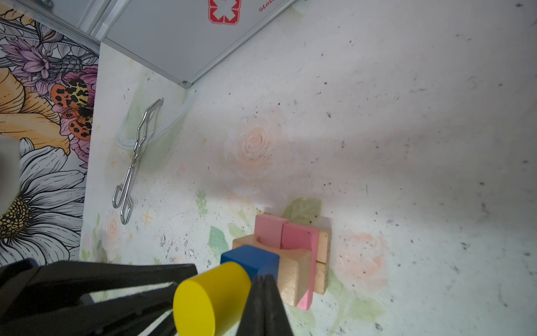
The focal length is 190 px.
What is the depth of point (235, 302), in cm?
9.4
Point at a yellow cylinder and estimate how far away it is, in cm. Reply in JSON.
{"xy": [211, 295], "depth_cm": 8.7}
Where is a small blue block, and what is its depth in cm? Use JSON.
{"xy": [260, 261], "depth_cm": 11.9}
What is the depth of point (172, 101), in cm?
31.9
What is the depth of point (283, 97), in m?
0.209
